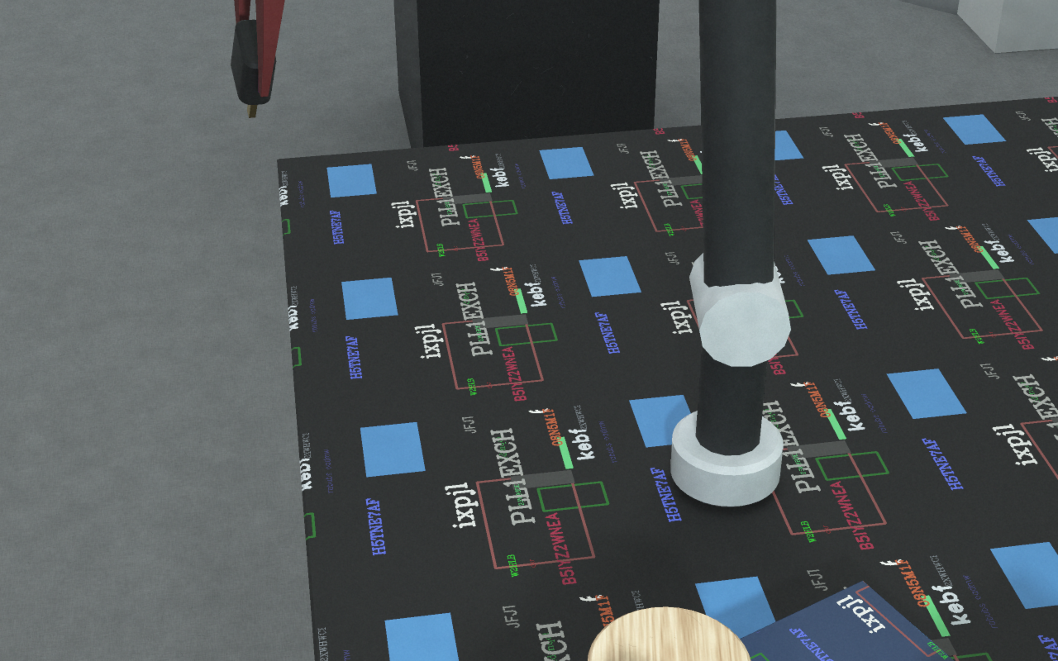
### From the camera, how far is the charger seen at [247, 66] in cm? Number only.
92

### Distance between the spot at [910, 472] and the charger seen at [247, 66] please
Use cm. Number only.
53

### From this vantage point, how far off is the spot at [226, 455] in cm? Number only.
261

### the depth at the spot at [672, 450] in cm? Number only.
111

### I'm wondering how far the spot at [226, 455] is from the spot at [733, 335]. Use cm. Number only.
172

